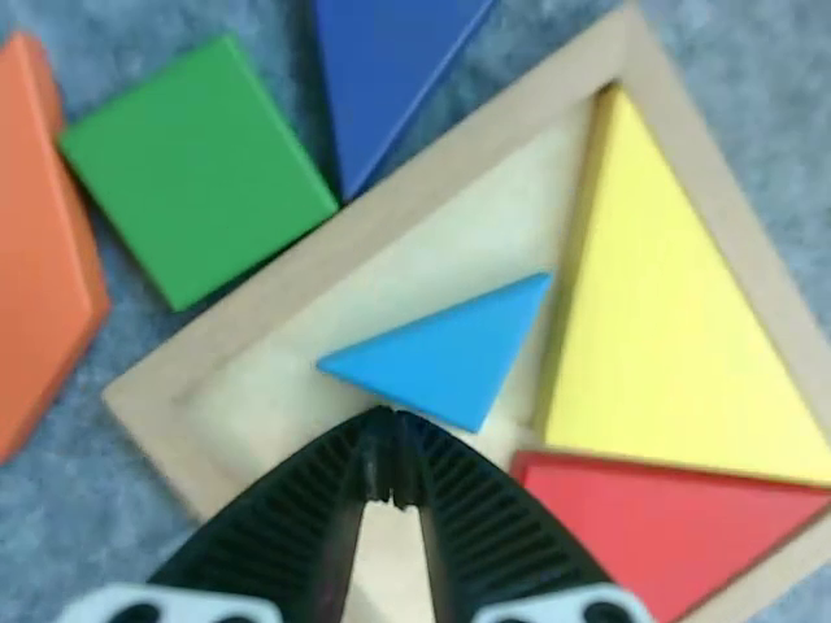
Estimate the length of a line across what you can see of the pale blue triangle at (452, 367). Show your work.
Real span ~ 2.4 cm
Edge pixels: (432, 314), (477, 429)
Span in the image = sqrt((477 - 432)**2 + (429 - 314)**2) = 123 px
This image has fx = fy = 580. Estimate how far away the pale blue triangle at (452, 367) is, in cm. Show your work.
Depth = focal length * real span / span in the image = 580 * 2.4 / 123 = 11.3 cm
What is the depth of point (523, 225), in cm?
11.4
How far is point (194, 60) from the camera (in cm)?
9.5
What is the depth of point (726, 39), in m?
0.113
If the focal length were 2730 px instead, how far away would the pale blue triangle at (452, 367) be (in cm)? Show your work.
Depth = focal length * real span / span in the image = 2730 * 2.4 / 123 = 53.3 cm
